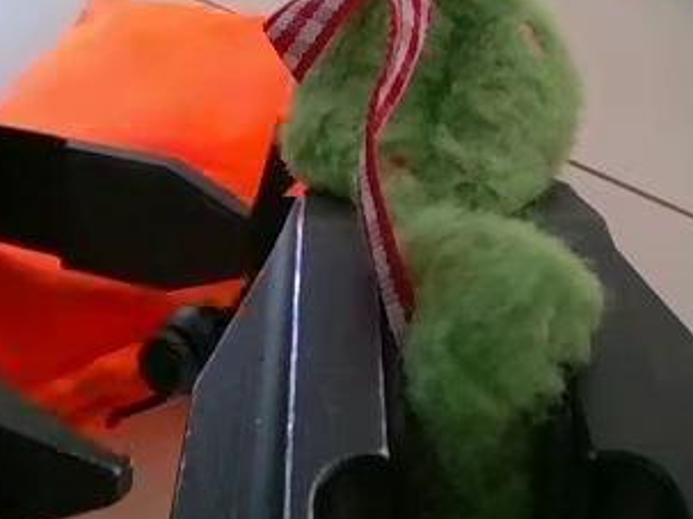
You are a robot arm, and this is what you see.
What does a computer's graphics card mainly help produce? Images on the screen
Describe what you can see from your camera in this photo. A fuzzy green object, like a plush toy, with a red and white ribbon is between dark gripper parts. Behind it on the left is bright orange material, partly hidden by black gripper parts. The pale surface beneath has thin dark lines, like a tiled floor.
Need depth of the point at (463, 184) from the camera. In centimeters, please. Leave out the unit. 7.6
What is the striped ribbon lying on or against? The fuzzy green object
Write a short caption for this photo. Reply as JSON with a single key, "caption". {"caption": "A fuzzy green plush with a red and white ribbon at a dark gripper"}
